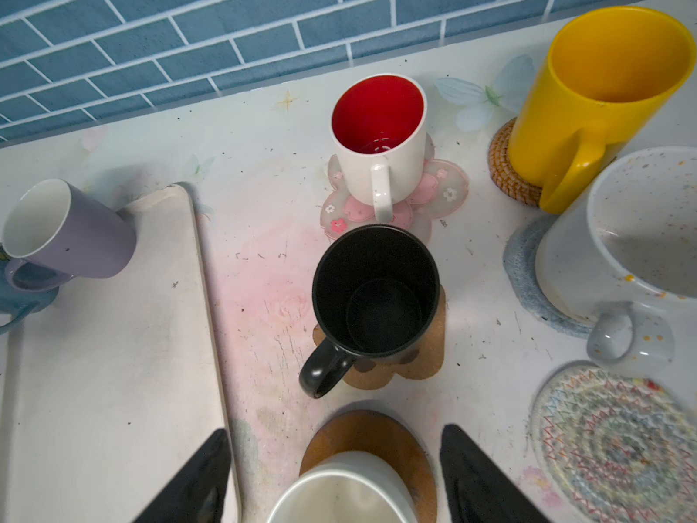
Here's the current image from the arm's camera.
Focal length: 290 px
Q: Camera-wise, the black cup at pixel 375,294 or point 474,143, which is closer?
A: The black cup at pixel 375,294
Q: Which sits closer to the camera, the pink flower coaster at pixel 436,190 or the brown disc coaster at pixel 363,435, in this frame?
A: The brown disc coaster
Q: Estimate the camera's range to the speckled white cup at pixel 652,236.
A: About 0.24 m
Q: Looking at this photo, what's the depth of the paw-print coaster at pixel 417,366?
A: About 0.26 m
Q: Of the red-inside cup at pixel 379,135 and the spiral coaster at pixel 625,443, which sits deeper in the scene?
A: The red-inside cup
